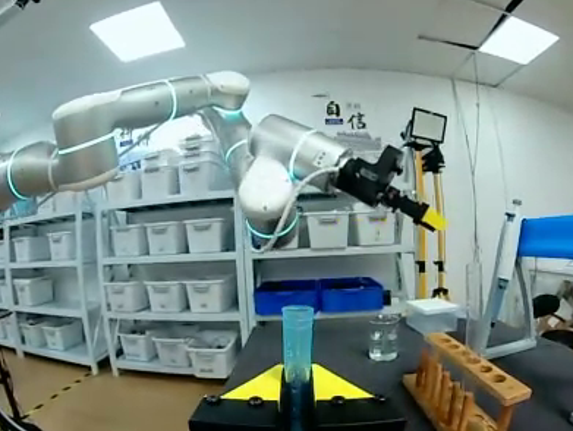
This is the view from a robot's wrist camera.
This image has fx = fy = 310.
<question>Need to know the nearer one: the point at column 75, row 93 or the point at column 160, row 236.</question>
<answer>point at column 160, row 236</answer>
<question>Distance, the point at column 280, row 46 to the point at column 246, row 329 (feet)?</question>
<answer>7.4</answer>
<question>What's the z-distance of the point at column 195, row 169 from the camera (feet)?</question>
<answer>6.9</answer>
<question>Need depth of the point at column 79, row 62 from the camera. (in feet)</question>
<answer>6.7</answer>
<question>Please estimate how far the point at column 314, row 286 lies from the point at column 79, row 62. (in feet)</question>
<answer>9.4</answer>
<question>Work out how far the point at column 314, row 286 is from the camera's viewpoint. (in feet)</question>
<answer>7.7</answer>
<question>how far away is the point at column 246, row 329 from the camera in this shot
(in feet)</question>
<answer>6.5</answer>
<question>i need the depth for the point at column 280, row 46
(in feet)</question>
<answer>7.8</answer>
